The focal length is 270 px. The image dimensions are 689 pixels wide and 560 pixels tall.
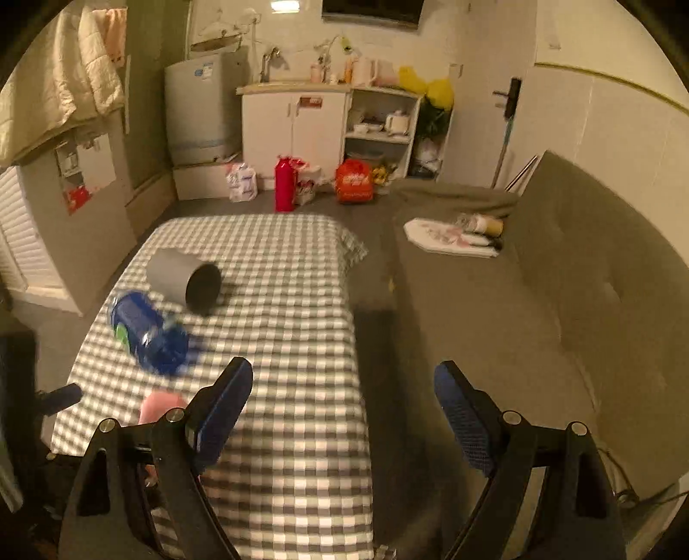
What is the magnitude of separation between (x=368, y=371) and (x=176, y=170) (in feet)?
6.172

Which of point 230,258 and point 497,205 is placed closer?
point 230,258

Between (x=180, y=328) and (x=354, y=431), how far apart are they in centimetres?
21.3

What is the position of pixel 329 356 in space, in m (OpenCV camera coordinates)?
(-0.018, 0.075, 0.295)

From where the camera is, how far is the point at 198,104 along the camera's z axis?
1.227 m

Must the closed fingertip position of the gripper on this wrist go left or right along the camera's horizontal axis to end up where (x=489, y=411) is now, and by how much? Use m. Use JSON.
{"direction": "right", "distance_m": 0.049}

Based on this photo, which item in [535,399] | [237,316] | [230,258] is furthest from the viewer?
[535,399]

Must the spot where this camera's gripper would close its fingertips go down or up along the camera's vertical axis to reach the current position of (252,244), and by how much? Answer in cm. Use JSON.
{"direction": "up", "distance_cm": 11.6}

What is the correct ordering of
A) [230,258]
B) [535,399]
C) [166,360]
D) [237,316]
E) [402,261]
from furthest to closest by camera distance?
1. [402,261]
2. [535,399]
3. [230,258]
4. [237,316]
5. [166,360]

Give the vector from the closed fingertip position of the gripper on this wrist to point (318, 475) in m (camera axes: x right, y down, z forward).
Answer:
(-0.025, 0.131, 0.066)

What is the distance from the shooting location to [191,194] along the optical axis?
1.679 metres

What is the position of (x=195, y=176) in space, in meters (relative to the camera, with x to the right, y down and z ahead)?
(-1.082, -0.817, 1.586)

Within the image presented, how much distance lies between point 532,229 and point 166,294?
1074 mm

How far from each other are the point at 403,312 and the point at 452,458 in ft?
1.414

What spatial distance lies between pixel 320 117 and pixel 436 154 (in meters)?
0.991

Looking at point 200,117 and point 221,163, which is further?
point 221,163

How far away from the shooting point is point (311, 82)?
143.1cm

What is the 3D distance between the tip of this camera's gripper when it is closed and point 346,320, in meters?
0.207

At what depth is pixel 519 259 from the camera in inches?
33.49

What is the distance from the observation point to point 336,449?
0.216 metres

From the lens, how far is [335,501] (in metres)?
0.178

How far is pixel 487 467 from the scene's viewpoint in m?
0.060

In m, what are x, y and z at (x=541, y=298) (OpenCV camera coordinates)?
(0.667, 0.032, 0.723)

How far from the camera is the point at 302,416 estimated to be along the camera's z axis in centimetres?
23.9

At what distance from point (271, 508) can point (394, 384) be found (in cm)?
66.3

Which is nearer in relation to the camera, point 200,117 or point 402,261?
point 402,261

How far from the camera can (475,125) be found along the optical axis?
1323mm
